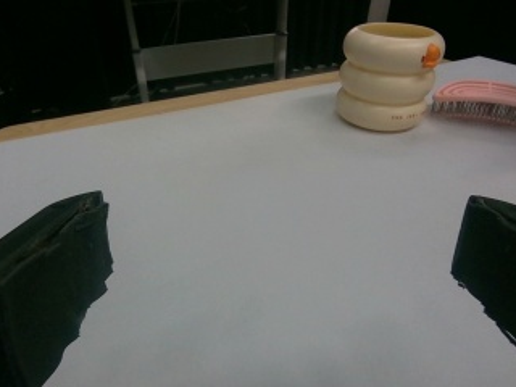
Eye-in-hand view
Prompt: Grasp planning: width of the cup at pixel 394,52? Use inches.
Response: My estimate is 3.8 in.

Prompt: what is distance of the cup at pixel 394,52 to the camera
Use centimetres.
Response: It's roughly 34.0 cm from the lens.

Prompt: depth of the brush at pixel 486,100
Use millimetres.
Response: About 385 mm from the camera.

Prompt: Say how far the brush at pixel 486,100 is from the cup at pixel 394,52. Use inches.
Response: Close to 5.2 in.

